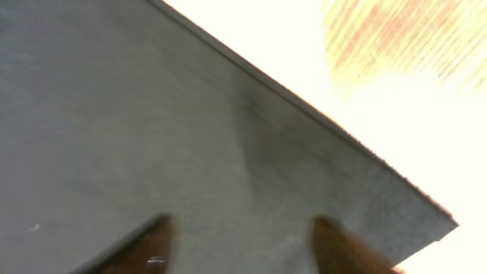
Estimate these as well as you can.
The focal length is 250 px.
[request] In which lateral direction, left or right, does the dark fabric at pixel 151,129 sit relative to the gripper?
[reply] left
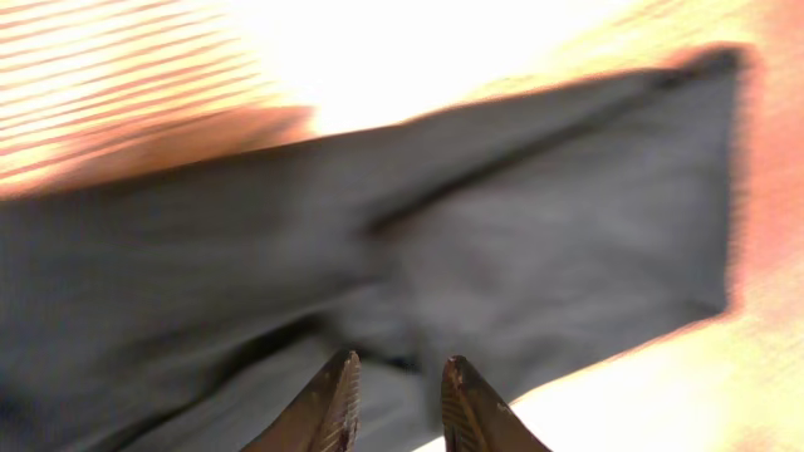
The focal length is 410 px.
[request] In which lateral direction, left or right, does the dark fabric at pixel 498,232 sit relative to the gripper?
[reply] right
